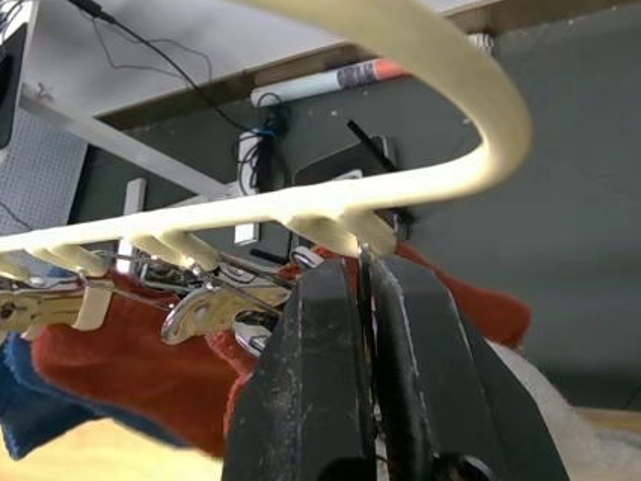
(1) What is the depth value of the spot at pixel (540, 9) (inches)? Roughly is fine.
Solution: 43 in.
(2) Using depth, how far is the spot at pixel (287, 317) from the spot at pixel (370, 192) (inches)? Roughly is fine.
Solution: 1 in.
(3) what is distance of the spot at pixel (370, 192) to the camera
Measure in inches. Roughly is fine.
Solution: 4 in.
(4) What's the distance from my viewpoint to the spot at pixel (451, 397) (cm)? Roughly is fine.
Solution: 7 cm.
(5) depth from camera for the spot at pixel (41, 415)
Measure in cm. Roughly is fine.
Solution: 24 cm.
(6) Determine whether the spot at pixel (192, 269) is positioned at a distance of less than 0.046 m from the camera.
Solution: No.
